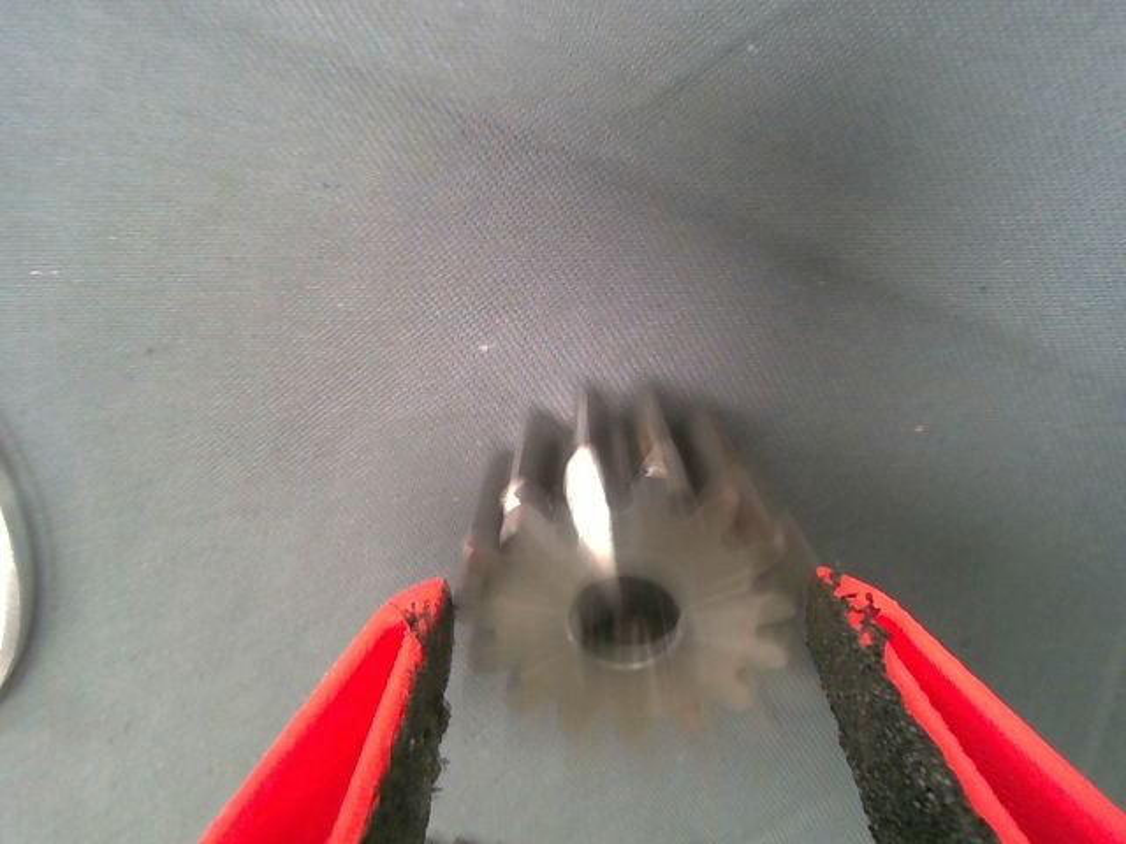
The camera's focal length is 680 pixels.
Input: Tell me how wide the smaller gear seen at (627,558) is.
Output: 0.042 meters
